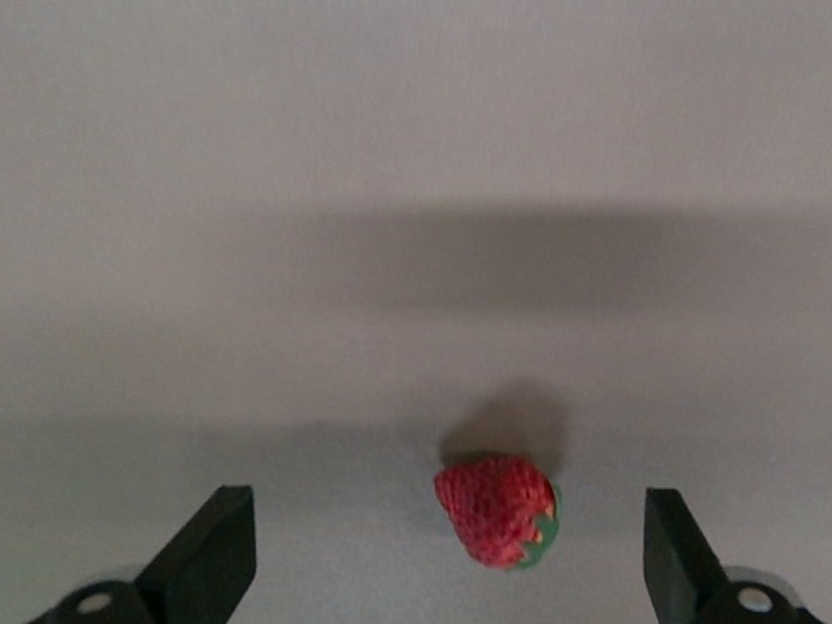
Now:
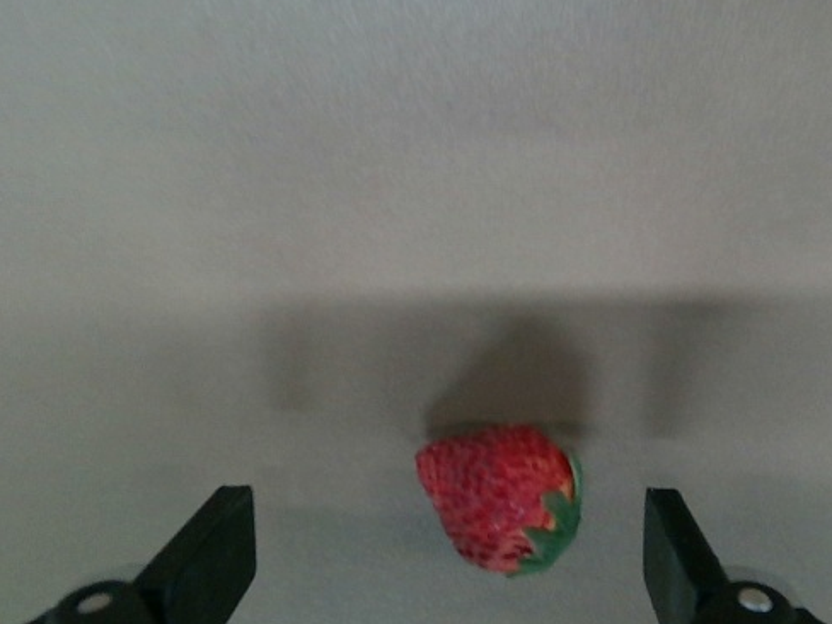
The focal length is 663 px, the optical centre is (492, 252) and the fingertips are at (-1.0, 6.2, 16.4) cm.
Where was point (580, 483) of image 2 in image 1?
[559, 501]
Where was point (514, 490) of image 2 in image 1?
[512, 515]
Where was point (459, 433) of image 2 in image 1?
[468, 463]
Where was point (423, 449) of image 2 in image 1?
[440, 474]
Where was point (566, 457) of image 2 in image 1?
[551, 486]
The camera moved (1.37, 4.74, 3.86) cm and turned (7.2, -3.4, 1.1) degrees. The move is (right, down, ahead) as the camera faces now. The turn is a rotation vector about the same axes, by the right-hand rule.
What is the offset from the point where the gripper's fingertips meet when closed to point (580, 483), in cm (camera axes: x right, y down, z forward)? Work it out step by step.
Same point in image 1: (559, 501)
Lens distortion: small
With the camera's turn undone = (559, 501) rotated by (-7.2, 3.4, -1.1) degrees = (610, 602)
Parallax in y = 602 - 483 = 119 px
Pixels from centre = 602 - 252 = 350 px
Depth = (focal length · move down - pixels from centre · move ahead) / parallax = (663 · 4.74 - 350 · 3.86) / 119 = (3142.62 - 1351) / 119 = 1791.62 / 119 = 15.1 cm
Right of the camera = (x - centre x) · depth / focal length = (580 - 492) · 15.1 / 663 = 2.0 cm
Down from the camera = (y - centre y) · depth / focal length = (483 - 252) · 15.1 / 663 = 5.3 cm
Offset = (right, down, depth) - fingertips = (2.0, 5.3, 15.1) - (-1.0, 6.2, 16.4) = (3.0, -0.9, -1.3) cm
Between the fingers? maybe
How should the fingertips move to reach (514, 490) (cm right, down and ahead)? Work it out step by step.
Same point in image 1: (512, 515)
Lens distortion: small
With the camera's turn undone = (512, 515) rotated by (-7.2, 3.4, -1.1) degrees = (560, 617)
Parallax in y = 617 - 490 = 127 px
Pixels from centre = 617 - 252 = 365 px
Depth = (focal length · move down - pixels from centre · move ahead) / parallax = (663 · 4.74 - 365 · 3.86) / 127 = (3142.62 - 1408.9) / 127 = 1733.72 / 127 = 13.7 cm
Right of the camera = (x - centre x) · depth / focal length = (514 - 492) · 13.7 / 663 = 0.5 cm
Down from the camera = (y - centre y) · depth / focal length = (490 - 252) · 13.7 / 663 = 4.9 cm
Offset = (right, down, depth) - fingertips = (0.5, 4.9, 13.7) - (-1.0, 6.2, 16.4) = (1.5, -1.3, -2.7) cm
Between the fingers? maybe
